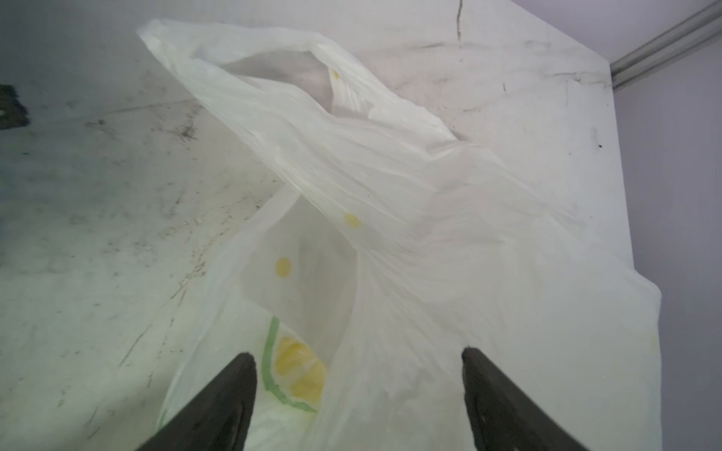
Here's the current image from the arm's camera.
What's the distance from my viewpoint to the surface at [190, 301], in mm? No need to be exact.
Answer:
150
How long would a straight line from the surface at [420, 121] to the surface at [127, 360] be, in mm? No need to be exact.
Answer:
253
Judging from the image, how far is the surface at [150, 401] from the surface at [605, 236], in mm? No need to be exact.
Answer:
447
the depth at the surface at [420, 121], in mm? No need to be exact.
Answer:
226
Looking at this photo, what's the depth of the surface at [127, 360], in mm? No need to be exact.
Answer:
136
